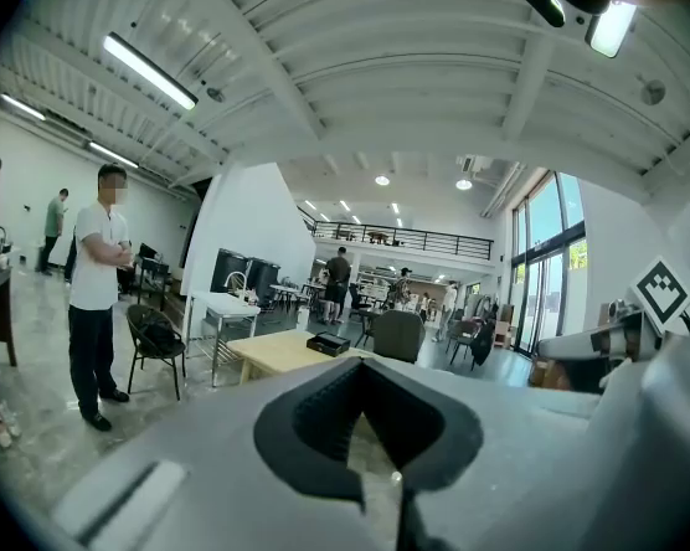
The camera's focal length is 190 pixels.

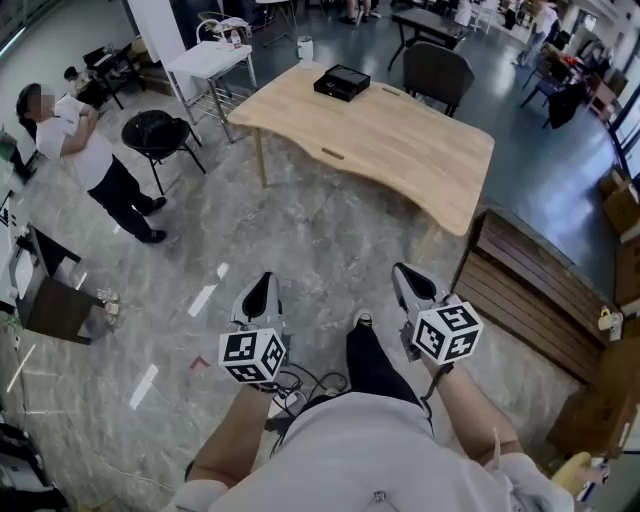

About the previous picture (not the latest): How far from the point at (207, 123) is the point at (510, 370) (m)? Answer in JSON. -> {"answer_m": 6.12}
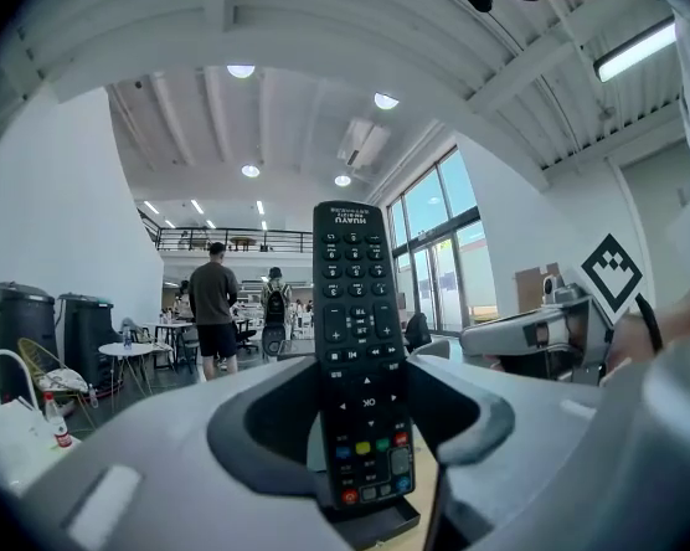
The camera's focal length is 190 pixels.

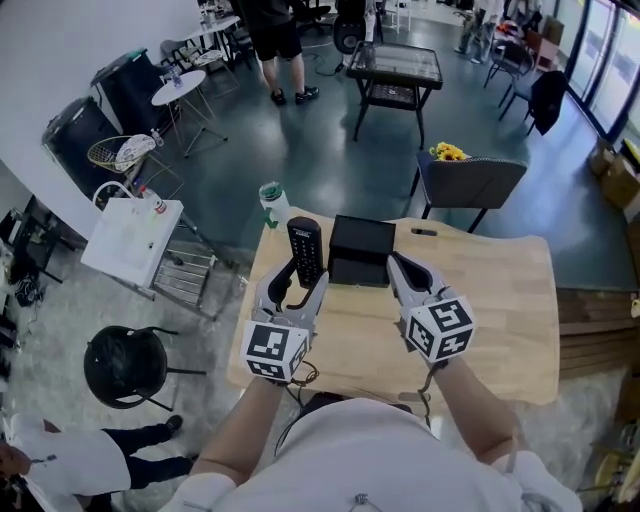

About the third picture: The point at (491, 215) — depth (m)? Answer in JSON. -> {"answer_m": 2.64}
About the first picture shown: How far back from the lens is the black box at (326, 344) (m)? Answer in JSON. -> {"answer_m": 1.39}
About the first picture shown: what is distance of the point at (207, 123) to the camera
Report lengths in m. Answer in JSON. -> {"answer_m": 1.79}
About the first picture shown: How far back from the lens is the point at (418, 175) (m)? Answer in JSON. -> {"answer_m": 6.49}
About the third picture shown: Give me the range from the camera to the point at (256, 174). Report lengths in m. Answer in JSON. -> {"answer_m": 4.95}
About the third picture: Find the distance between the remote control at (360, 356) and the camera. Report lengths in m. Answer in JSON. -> {"answer_m": 0.10}
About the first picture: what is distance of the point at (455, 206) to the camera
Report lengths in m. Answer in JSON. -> {"answer_m": 6.05}
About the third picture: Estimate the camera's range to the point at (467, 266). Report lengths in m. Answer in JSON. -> {"answer_m": 3.58}
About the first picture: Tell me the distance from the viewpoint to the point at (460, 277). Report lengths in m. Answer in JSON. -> {"answer_m": 5.99}
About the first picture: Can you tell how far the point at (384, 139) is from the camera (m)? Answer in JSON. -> {"answer_m": 1.53}
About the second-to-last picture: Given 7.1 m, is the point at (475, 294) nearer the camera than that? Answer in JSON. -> {"answer": true}
